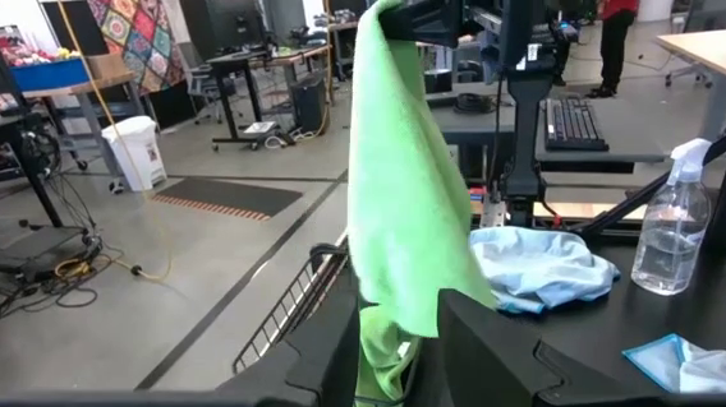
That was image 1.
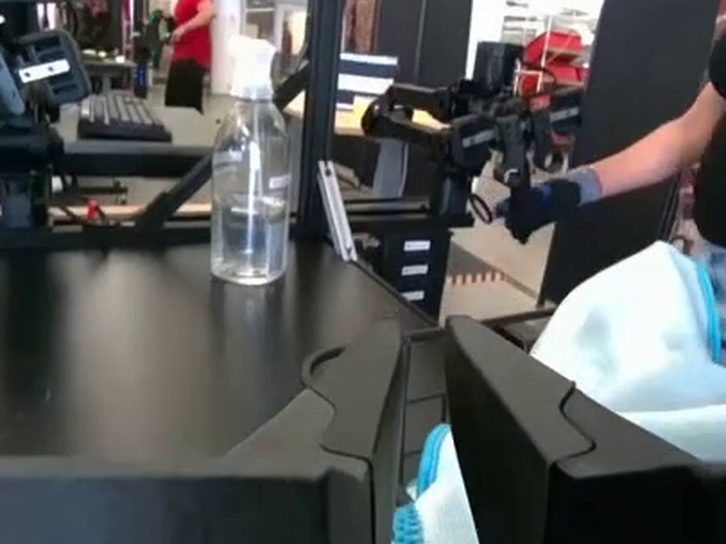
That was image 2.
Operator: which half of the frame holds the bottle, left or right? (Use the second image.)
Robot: left
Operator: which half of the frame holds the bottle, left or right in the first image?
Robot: right
